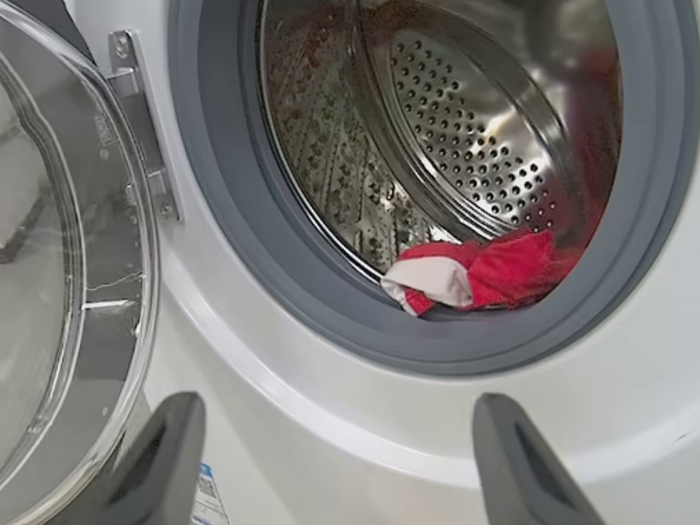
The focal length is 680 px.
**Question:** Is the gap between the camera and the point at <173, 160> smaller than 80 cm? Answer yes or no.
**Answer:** yes

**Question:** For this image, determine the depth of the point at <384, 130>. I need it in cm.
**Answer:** Roughly 84.0 cm from the viewpoint.

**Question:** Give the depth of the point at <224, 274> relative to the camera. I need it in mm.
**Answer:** It's about 546 mm away.

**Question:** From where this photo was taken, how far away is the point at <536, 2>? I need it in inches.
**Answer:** About 27.7 in from the camera.

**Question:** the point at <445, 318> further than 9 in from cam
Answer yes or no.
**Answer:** yes

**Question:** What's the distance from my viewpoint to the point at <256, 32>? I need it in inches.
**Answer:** The depth is 20.5 in.

